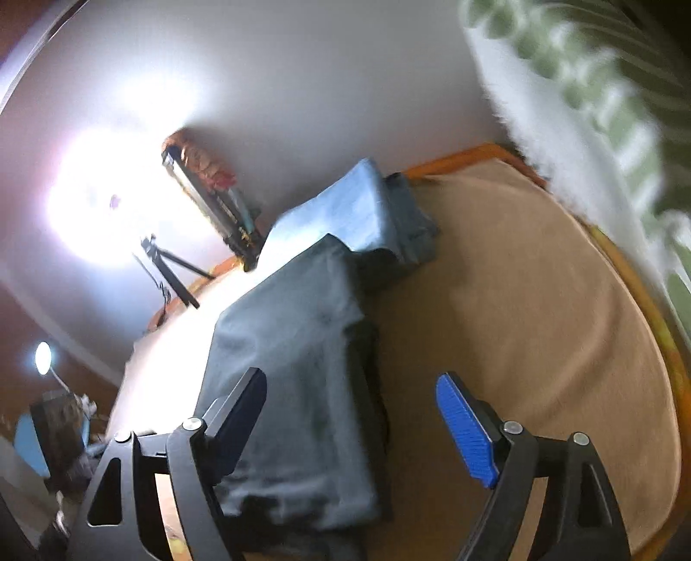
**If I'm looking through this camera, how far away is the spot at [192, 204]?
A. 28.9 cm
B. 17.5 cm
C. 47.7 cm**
C

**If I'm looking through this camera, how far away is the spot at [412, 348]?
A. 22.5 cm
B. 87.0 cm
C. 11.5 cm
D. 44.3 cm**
A

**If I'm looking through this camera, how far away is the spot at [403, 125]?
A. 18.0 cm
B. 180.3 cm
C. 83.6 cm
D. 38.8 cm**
D

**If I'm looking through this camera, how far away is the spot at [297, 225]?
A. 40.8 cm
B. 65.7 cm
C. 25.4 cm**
A

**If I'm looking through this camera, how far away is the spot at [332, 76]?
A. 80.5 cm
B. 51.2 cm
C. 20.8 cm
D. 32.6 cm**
D

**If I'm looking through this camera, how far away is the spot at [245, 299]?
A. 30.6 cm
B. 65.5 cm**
A

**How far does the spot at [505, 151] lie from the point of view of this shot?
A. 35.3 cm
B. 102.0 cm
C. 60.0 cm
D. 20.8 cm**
A

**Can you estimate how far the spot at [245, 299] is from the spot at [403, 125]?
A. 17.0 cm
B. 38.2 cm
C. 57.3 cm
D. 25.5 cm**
B

